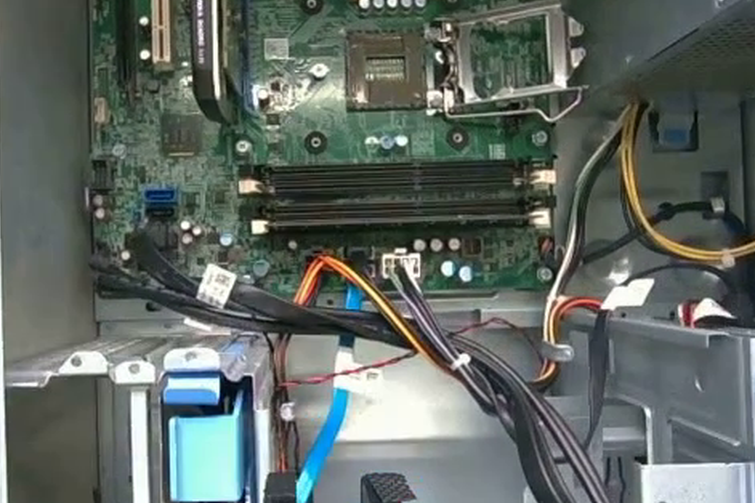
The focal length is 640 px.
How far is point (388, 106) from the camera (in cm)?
33.7
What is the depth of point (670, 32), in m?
0.240
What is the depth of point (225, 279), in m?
0.267
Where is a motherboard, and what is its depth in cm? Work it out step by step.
Pixel: (335, 58)
Edge pixels: (93, 80), (566, 80)
Apparent size = 566 - 93 = 473 px
Real size ≈ 24.6 cm
Depth = focal length × real size / apparent size = 640 × 24.6 / 473 = 33.3 cm
